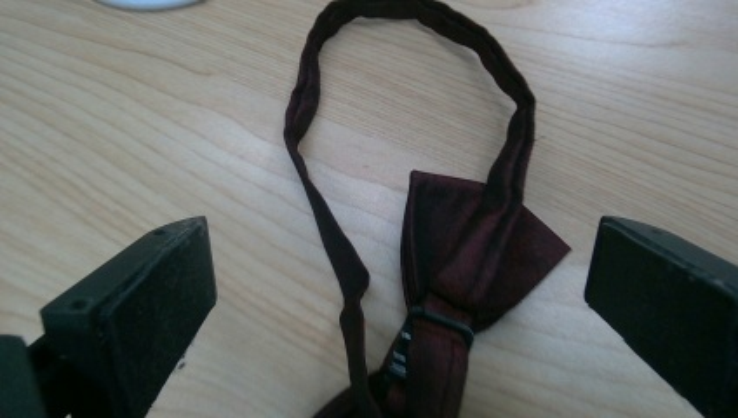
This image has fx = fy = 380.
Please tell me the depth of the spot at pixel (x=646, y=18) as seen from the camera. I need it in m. 0.16 m
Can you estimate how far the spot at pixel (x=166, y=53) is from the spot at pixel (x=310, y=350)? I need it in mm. 157 mm
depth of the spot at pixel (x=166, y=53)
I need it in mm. 183 mm
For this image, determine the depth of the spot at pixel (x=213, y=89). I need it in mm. 172 mm
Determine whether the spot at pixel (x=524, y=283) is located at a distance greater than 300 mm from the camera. no
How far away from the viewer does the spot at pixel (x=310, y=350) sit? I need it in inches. 5 in
